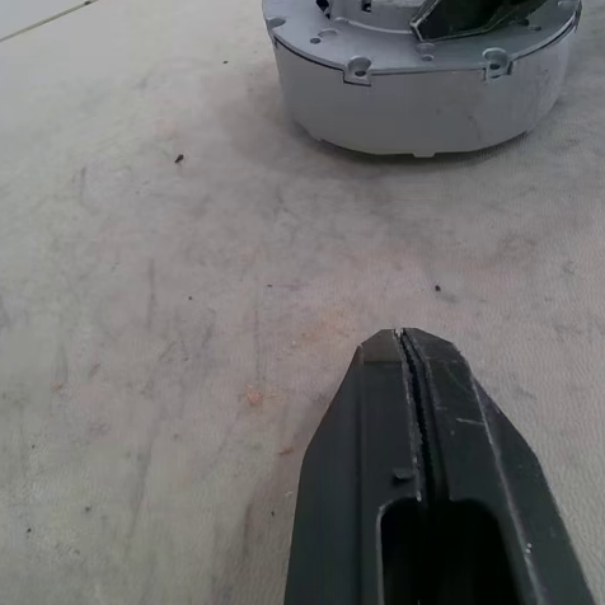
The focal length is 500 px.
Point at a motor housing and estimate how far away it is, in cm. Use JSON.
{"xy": [421, 90], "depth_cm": 11.8}
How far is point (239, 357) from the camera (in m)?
0.098
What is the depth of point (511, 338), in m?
0.096
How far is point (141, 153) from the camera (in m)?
0.147
